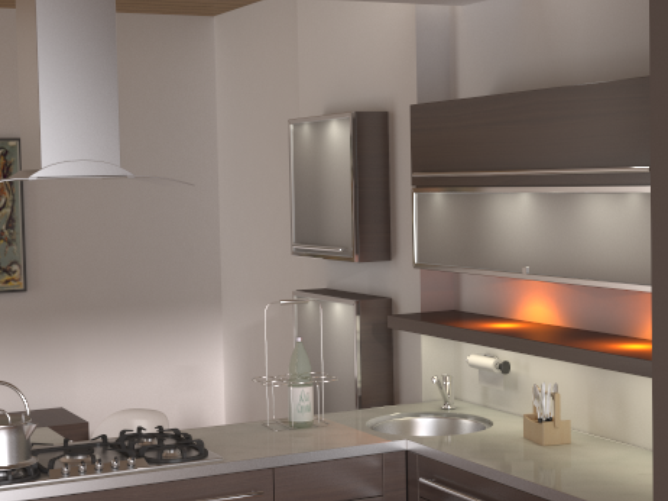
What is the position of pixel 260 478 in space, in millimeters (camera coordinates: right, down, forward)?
(-232, 723, 4071)

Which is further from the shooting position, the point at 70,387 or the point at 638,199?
the point at 70,387

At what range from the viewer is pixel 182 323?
281 inches

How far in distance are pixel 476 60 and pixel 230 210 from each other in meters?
2.53

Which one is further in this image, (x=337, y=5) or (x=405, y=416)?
(x=337, y=5)

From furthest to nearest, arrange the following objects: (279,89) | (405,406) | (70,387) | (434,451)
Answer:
(70,387)
(279,89)
(405,406)
(434,451)

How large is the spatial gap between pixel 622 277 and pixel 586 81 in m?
0.87

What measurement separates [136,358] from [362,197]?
2.39 m

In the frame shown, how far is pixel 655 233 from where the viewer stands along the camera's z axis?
10.2 ft

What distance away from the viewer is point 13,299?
6703 mm

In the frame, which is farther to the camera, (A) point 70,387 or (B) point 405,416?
(A) point 70,387

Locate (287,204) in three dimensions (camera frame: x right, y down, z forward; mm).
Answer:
(-235, -228, 6402)

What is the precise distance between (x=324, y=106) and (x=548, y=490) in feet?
8.23

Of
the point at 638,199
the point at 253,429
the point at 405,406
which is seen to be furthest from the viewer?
the point at 405,406

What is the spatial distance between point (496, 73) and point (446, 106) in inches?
14.5

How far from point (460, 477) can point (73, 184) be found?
11.5 ft

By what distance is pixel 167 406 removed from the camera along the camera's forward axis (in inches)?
280

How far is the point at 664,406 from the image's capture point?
10.2ft

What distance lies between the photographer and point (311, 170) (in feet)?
17.8

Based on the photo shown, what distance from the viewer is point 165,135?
705 centimetres

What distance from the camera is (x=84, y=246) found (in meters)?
6.86

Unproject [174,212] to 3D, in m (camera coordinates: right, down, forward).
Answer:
(-0.88, -0.21, 7.09)

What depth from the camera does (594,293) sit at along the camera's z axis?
14.0ft
